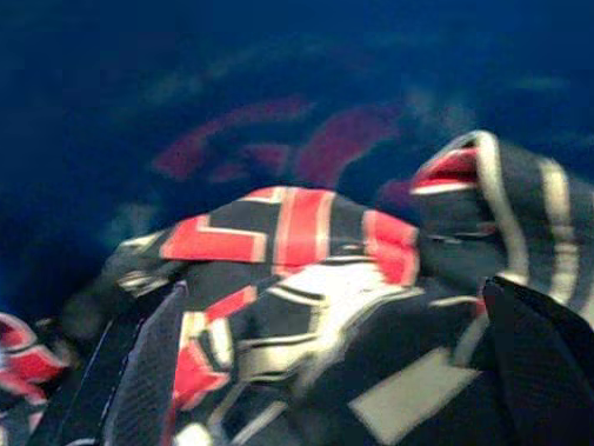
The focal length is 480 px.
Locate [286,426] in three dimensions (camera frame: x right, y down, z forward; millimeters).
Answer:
(-3, 63, 146)

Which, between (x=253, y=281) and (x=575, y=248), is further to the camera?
(x=253, y=281)

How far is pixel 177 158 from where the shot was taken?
0.629 feet

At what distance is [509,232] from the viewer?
0.513ft

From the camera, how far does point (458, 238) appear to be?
0.581ft

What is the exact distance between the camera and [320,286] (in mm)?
185

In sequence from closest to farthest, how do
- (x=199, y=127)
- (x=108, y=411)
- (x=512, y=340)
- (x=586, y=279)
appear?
(x=108, y=411) → (x=512, y=340) → (x=586, y=279) → (x=199, y=127)

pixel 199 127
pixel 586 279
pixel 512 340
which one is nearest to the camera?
pixel 512 340

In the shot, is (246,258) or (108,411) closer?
(108,411)

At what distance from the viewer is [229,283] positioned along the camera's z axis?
7.72 inches

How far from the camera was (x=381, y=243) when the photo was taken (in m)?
0.201

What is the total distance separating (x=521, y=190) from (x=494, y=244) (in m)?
0.025

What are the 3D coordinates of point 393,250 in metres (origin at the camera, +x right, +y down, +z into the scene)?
(0.040, 0.012, 0.198)

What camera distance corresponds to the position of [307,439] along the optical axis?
0.464ft

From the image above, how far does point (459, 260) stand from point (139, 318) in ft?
0.402

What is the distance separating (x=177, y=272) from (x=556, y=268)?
14.2 centimetres

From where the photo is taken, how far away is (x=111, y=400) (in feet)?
0.223

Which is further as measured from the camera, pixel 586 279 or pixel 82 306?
pixel 82 306

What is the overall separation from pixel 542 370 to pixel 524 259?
0.078m

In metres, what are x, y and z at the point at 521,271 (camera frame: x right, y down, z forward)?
(0.073, 0.016, 0.155)

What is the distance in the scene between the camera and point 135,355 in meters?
0.075
